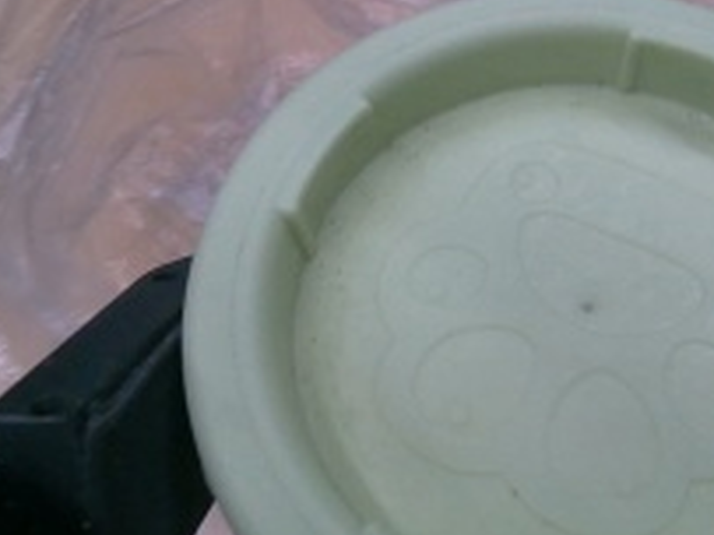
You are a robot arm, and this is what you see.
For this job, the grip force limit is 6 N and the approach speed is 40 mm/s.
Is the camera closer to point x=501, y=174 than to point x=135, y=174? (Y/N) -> Y
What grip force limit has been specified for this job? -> 6 N.
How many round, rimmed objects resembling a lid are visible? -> One.
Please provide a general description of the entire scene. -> A round, pale green object with a raised rim and a paw-like outline on its recessed face fills much of the view. A black part, probably belonging to the gripper, enters from the left edge. The background is a blurry, pinkish surface that appears to be covered in shiny, wrinkled plastic.
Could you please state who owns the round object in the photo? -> The photo cannot show that.
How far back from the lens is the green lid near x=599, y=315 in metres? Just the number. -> 0.077
